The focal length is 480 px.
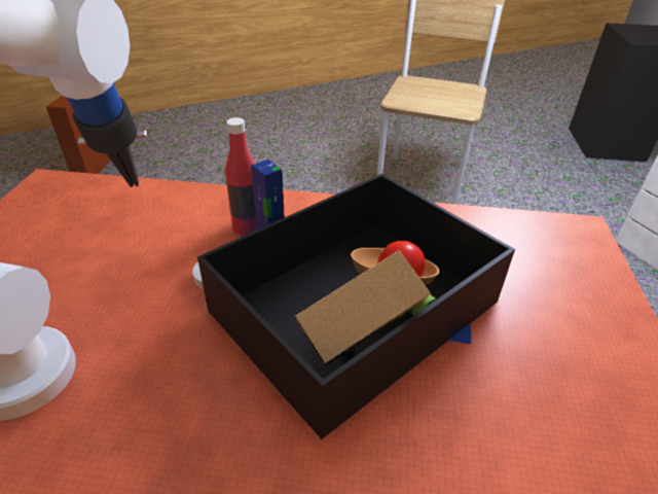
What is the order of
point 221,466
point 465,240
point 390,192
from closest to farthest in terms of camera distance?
point 221,466
point 465,240
point 390,192

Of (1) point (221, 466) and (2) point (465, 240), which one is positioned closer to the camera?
(1) point (221, 466)

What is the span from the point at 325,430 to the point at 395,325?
22.6cm

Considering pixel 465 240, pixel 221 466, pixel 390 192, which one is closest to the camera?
pixel 221 466

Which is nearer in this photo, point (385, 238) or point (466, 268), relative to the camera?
point (466, 268)

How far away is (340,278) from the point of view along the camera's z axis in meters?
0.881

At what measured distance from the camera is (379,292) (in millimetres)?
650

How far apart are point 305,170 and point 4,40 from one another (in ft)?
6.895

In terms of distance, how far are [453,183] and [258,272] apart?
1892 millimetres

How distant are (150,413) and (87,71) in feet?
1.497

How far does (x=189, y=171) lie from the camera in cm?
257.4

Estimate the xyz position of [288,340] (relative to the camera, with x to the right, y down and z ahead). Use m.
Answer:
(-0.064, 0.148, 0.768)

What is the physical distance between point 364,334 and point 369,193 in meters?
0.379

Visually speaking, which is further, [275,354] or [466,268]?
[466,268]

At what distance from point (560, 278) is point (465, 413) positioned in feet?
1.211

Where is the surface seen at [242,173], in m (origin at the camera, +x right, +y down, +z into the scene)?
(-0.159, -0.135, 0.887)

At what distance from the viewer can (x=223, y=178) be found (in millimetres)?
2524

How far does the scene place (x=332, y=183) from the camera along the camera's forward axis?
2.505 meters

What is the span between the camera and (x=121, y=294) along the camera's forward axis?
843 mm

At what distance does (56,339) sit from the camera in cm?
72.0

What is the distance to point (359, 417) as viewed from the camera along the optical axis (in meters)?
0.668

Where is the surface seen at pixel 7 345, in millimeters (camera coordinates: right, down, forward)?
(-394, 120, 593)

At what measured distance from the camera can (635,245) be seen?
6.787 ft
